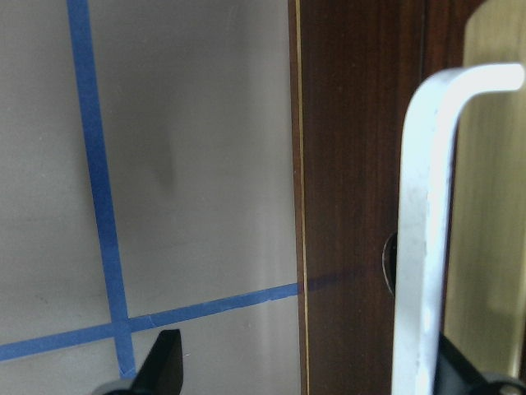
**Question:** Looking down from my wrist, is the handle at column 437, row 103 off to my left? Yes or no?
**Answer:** No.

